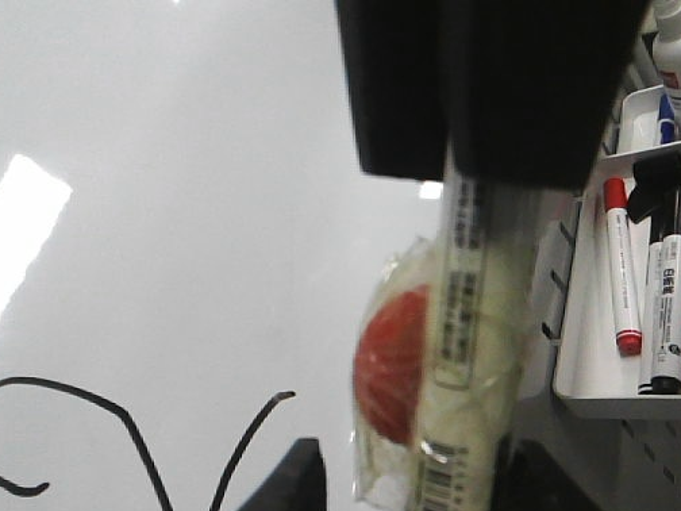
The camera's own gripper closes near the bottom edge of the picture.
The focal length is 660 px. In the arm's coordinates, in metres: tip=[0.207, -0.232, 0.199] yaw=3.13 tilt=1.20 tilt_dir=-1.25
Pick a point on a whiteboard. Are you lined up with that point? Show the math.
Whiteboard: at (191, 237)
Where the gripper would land, going straight down: (413, 486)
Gap right in the picture ≈ -0.108 m
Gap up in the picture ≈ 0.131 m
Picture right, in the arm's axes = (cos(yaw), sin(yaw)) = (cos(3.13), sin(3.13)) = (-1.000, 0.012)
Picture up, in the arm's axes = (-sin(yaw), cos(yaw)) = (-0.012, -1.000)
Move = gap right × picture right + gap up × picture up = -0.108 × (-1.000, 0.012) + 0.131 × (-0.012, -1.000) = (0.106, -0.132) m
New position = tip + move = (0.207, -0.232) + (0.106, -0.132) = (0.313, -0.364) m
Length of the move = √(0.106² + (-0.132)²) = 0.169 m
Lined up (within 0.02 m)? 0.169 ≥ 0.02, so no
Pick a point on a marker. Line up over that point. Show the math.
Marker: at (623, 287)
Where the gripper would land, going straight down: (413, 486)
Gap right in the picture ≈ -0.021 m (measured in the arm's xy plane; from this camera angle, the point appears right of the landing spot)
Gap up in the picture ≈ 0.235 m
Picture right, in the arm's axes = (cos(yaw), sin(yaw)) = (cos(3.13), sin(3.13)) = (-1.000, 0.012)
Picture up, in the arm's axes = (-sin(yaw), cos(yaw)) = (-0.012, -1.000)
Move = gap right × picture right + gap up × picture up = -0.021 × (-1.000, 0.012) + 0.235 × (-0.012, -1.000) = (0.018, -0.235) m
New position = tip + move = (0.207, -0.232) + (0.018, -0.235) = (0.225, -0.467) m
Length of the move = √(0.018² + (-0.235)²) = 0.236 m
Already lined up (within 0.02 m)? 0.236 ≥ 0.02, so no
